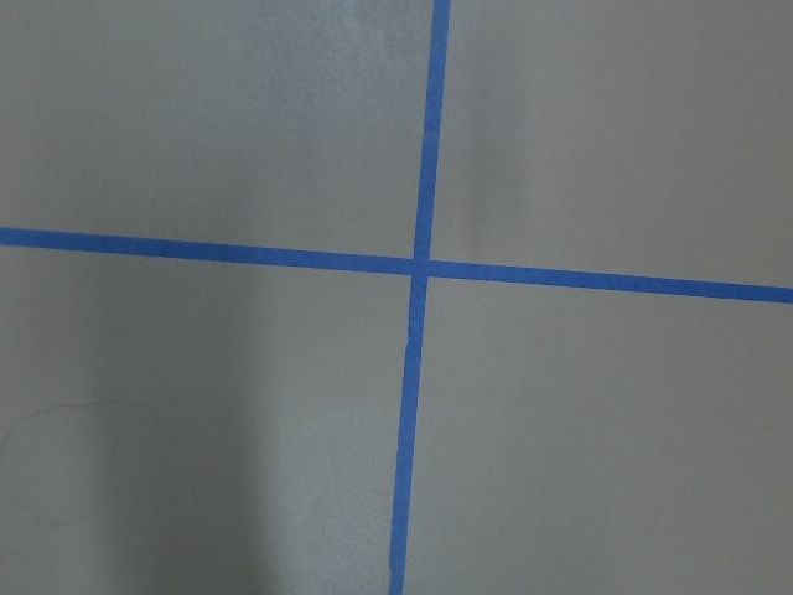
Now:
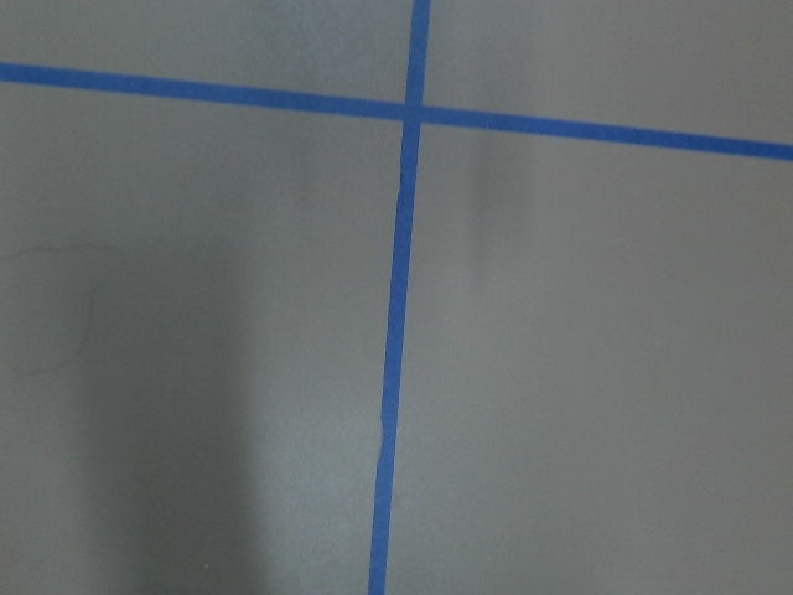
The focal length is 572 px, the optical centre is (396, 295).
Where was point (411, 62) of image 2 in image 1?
[419, 220]
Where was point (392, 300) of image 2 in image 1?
[400, 446]
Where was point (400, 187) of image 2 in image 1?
[408, 338]
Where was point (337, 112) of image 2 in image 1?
[348, 268]
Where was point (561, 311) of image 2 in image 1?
[564, 452]
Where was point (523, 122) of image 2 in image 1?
[525, 273]
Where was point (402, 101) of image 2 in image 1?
[410, 256]
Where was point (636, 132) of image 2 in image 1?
[633, 279]
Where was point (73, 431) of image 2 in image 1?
[93, 579]
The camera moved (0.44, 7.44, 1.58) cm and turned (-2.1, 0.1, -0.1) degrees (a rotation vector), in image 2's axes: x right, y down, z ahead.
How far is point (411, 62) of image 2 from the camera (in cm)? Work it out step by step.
In image 1: (419, 220)
Lens distortion: small
Without the rotation = (419, 220) rotated by (2.1, -0.1, 0.1) degrees = (418, 199)
Disparity in y = 199 - 62 = 137 px
Pixels from centre = 199 - 295 = -96 px
Depth = (focal length × move down - pixels from centre × move ahead) / disparity = (572 × 7.44 - (-96) × 1.58) / 137 = (4255.68 - (-151.68)) / 137 = 4407.36 / 137 = 32.2 cm
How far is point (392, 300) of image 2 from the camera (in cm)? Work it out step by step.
In image 1: (400, 446)
Lens distortion: small
Without the rotation = (400, 446) rotated by (2.1, -0.1, 0.1) degrees = (399, 424)
Disparity in y = 424 - 300 = 124 px
Pixels from centre = 424 - 295 = 129 px
Depth = (focal length × move down - pixels from centre × move ahead) / disparity = (572 × 7.44 - 129 × 1.58) / 124 = (4255.68 - 203.82) / 124 = 4051.86 / 124 = 32.7 cm
